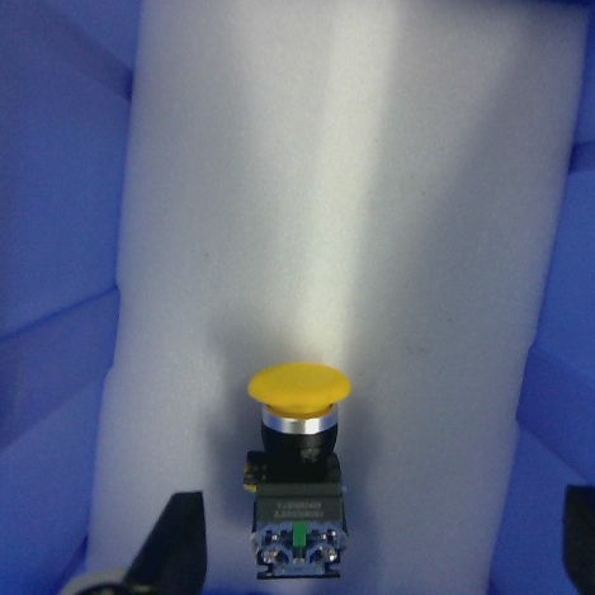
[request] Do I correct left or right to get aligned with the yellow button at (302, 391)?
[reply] left
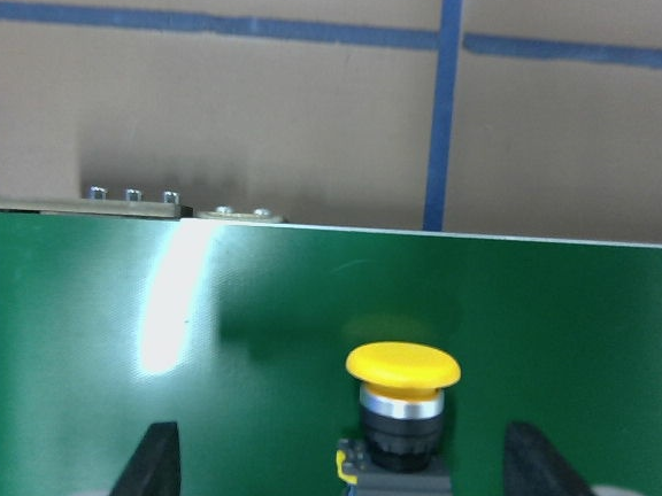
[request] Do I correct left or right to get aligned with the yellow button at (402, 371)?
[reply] right
